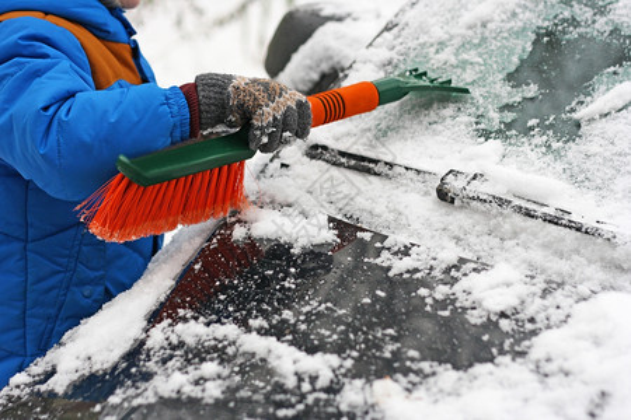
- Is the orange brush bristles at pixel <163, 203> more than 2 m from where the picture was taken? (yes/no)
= No.
